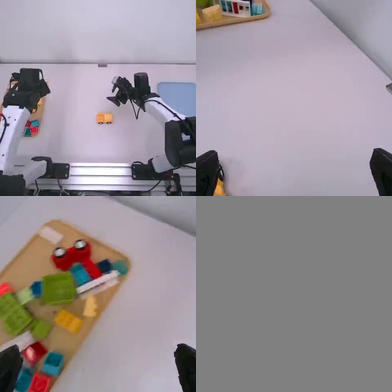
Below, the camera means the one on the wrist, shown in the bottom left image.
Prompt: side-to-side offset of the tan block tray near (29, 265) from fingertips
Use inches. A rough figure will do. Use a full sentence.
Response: Relative to the jaws, the side-to-side position of the tan block tray near (29, 265) is 7 in to the left.

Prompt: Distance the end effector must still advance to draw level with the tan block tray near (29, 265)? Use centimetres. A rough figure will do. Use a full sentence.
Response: Along the tool axis, the tan block tray near (29, 265) sits beyond the tool tip by 33 cm.

